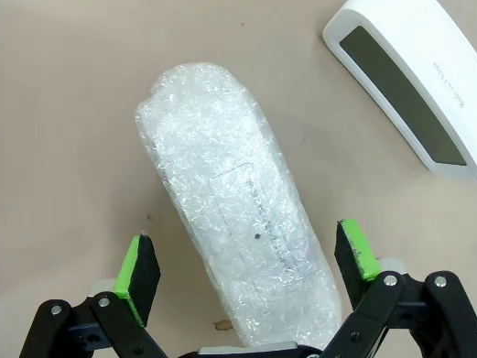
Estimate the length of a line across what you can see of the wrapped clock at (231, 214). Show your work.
Real size ≈ 5.4 cm
Edge pixels: (190, 235), (294, 184)
Apparent size = sqrt((294 - 190)^2 + (235 - 184)^2) = 116 px
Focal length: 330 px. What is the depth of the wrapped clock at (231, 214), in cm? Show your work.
Depth = focal length * real size / apparent size = 330 * 5.4 / 116 = 15.4 cm
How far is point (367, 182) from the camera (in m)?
0.220
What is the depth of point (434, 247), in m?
0.220
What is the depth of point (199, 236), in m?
0.148
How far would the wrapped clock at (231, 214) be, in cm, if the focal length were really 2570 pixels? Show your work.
Depth = focal length * real size / apparent size = 2570 * 5.4 / 116 = 119.6 cm
